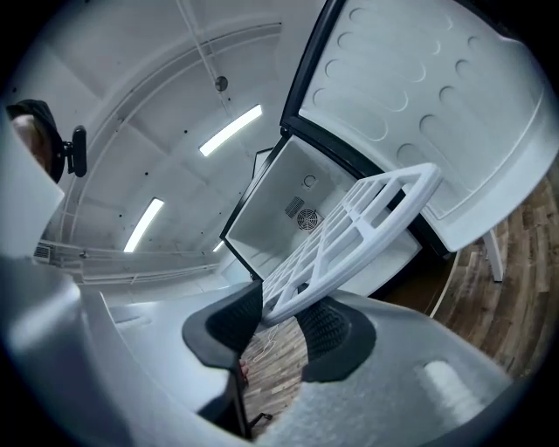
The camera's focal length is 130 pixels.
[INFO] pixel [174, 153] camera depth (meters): 1.89
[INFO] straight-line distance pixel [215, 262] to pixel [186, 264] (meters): 1.19
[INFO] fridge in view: yes
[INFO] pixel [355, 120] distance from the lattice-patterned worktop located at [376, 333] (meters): no lattice-patterned worktop in this image
